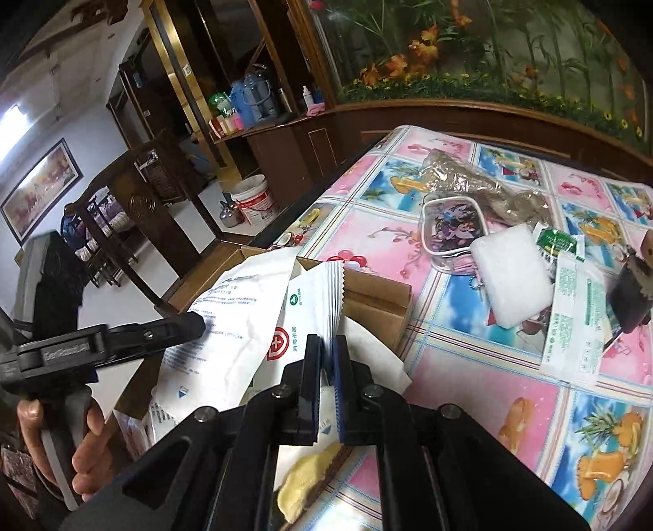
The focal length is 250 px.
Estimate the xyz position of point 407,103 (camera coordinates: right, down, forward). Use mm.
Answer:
(386, -798, 916)

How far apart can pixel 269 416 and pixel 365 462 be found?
120mm

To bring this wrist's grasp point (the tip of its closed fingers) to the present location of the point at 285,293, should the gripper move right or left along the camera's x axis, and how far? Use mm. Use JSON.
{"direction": "left", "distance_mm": 26}

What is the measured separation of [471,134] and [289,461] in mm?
1256

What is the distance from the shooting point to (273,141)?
1.346 m

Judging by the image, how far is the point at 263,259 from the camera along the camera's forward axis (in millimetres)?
196

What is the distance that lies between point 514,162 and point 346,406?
19.46 inches

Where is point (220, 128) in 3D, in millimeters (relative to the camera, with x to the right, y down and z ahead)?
(-781, -1123, 1551)

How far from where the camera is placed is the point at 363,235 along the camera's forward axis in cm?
29.8

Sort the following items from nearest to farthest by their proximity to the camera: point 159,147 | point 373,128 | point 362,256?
point 362,256 → point 159,147 → point 373,128

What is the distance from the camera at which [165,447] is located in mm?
48

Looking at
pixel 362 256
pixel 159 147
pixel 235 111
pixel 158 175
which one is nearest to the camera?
pixel 362 256

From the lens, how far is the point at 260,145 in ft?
4.644

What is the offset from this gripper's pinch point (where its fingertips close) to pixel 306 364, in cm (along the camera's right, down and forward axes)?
(-0.8, -0.1, -3.1)

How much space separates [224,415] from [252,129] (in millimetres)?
1685

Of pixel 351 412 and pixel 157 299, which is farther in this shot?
pixel 157 299

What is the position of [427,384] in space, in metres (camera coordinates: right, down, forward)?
(0.077, 0.080, 0.165)

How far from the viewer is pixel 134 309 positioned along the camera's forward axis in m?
1.748

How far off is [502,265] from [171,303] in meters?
0.913

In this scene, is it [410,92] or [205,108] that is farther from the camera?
[205,108]

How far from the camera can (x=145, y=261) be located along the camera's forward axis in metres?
2.309

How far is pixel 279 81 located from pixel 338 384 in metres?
1.621

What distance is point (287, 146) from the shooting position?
132.1cm

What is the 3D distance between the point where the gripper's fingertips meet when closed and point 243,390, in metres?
0.057

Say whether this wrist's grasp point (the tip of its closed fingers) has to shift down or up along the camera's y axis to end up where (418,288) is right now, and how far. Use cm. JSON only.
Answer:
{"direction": "up", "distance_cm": 2.5}

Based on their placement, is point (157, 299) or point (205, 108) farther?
point (205, 108)

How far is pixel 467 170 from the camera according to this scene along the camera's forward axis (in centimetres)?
24.2
